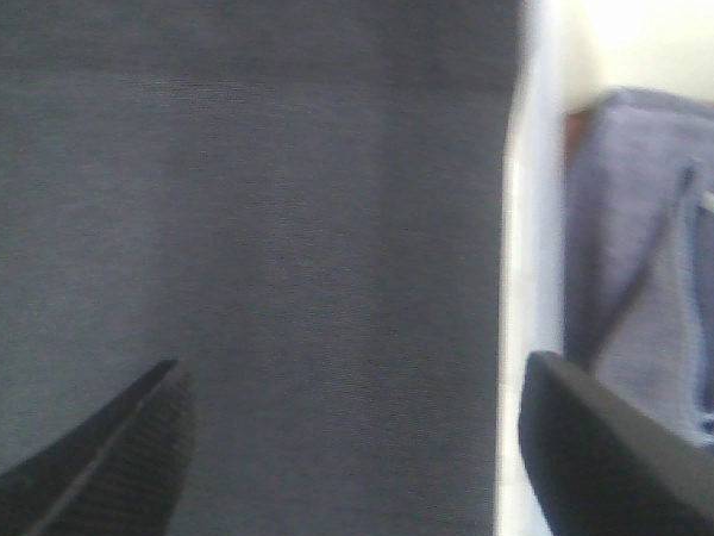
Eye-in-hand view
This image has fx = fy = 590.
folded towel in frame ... yep
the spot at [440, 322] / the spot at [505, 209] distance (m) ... 0.09
